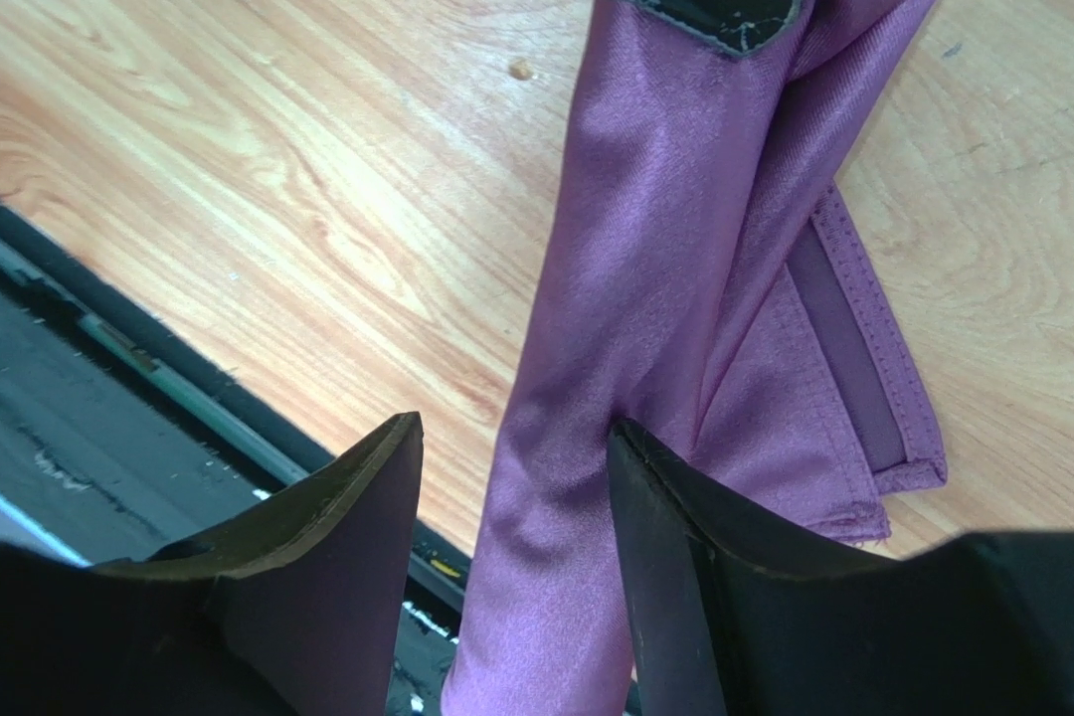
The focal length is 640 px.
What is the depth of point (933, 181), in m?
0.136
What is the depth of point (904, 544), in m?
0.174
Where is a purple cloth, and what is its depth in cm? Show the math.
Position in the image: (711, 326)
Opposite edges: (530, 324), (929, 409)
Size in pixels = √((929 - 530)² + (409 - 324)²) = 408 px
Real size ≈ 10.0 cm
Depth = focal length × real size / size in pixels = 640 × 10.0 / 408 = 15.7 cm
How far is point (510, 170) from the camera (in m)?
0.165
